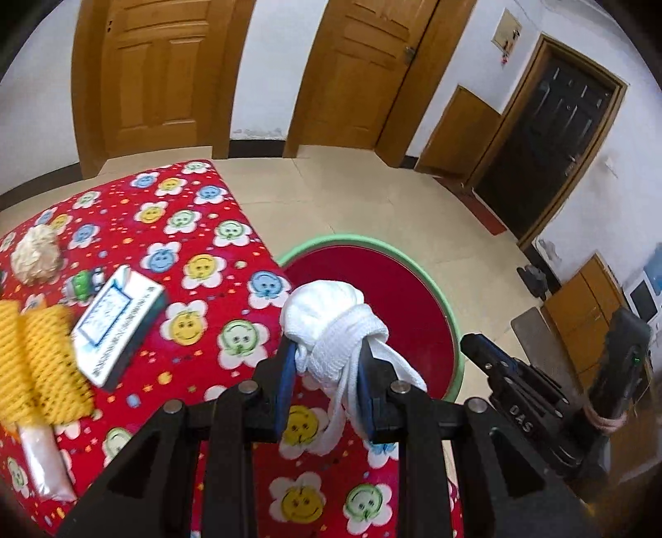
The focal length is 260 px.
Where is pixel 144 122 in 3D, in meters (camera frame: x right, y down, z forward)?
(-1.115, -0.919, 1.035)

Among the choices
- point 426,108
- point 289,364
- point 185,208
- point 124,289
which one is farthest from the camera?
point 426,108

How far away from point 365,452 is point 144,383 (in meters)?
0.156

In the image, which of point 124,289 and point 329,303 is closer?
point 329,303

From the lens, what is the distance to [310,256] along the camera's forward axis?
30.5 centimetres

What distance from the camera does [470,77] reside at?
129.9 cm

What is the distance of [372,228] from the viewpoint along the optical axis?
49.91 inches

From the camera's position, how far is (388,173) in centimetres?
178.5

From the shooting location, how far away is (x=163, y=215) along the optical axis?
0.734 feet

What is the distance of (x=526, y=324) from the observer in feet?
3.816

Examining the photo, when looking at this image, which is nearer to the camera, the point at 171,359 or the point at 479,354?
the point at 171,359

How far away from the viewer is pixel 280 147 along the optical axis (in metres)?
1.431

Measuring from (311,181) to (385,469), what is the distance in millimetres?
1437

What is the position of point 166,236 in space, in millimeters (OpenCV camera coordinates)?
(-155, -36, 208)

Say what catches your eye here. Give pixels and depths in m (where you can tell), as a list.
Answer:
- table [199,232]: 0.222 m
- pale pouch [44,464]
- small white box [118,323]: 0.127 m
- crumpled paper ball [35,257]

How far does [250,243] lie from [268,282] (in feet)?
0.159

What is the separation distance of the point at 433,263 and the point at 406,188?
736 millimetres

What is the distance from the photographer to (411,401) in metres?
0.069
